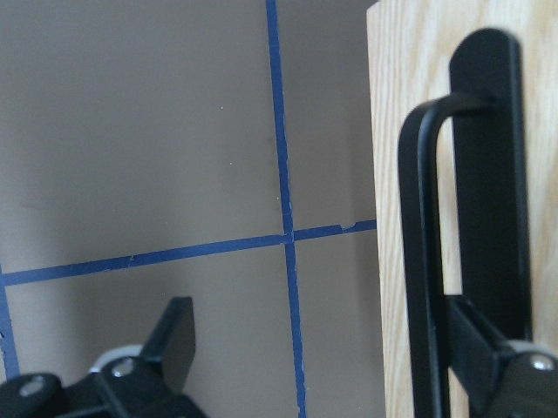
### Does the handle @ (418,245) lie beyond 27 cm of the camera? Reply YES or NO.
NO.

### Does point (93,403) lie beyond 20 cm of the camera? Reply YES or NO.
NO.

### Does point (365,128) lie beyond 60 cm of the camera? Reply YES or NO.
NO.

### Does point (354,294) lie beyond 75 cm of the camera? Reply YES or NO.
NO.

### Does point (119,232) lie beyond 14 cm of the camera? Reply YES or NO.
YES.

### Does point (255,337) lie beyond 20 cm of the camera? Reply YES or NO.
YES.

